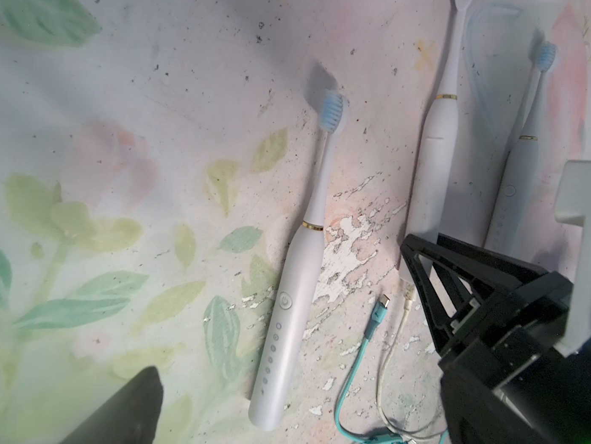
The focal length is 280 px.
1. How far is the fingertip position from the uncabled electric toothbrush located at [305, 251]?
8.7 centimetres
